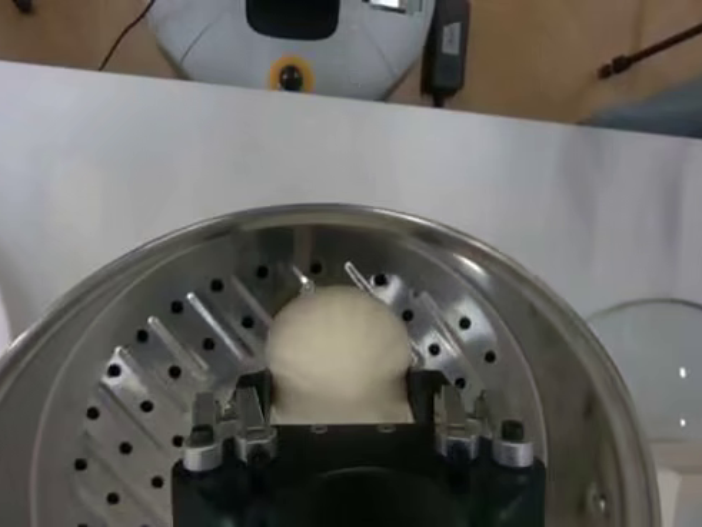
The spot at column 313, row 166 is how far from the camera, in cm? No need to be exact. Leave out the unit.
39

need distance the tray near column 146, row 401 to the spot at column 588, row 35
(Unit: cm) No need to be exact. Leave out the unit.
139

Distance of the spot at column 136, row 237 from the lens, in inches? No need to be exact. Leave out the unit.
15

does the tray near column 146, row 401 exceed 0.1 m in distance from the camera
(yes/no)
Yes

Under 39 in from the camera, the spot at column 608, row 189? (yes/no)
Yes

